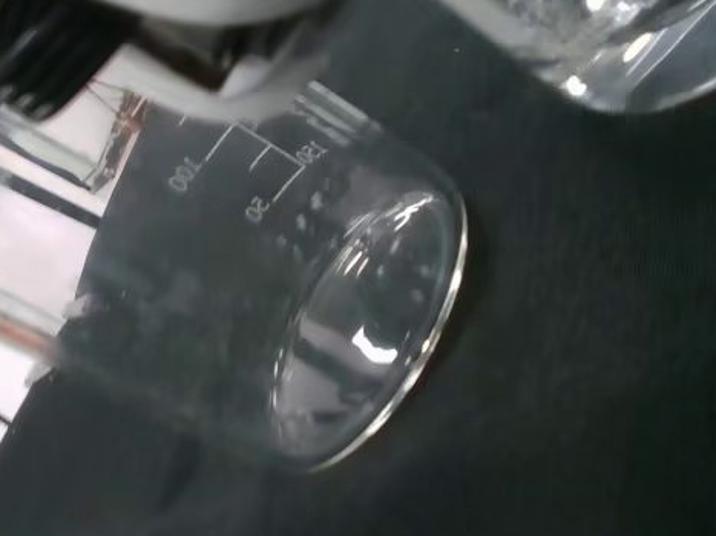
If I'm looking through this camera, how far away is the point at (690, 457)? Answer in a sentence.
From where the picture was taken, the point at (690, 457) is about 0.10 m away.

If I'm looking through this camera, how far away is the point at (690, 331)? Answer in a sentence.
From where the picture was taken, the point at (690, 331) is about 0.11 m away.

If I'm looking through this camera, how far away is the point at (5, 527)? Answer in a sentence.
From where the picture was taken, the point at (5, 527) is about 0.32 m away.

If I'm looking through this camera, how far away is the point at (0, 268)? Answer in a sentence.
From where the picture was taken, the point at (0, 268) is about 0.15 m away.

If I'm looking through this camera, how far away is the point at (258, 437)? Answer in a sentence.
From where the picture was taken, the point at (258, 437) is about 0.16 m away.

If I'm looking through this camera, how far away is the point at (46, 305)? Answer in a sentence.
From where the picture was taken, the point at (46, 305) is about 0.15 m away.

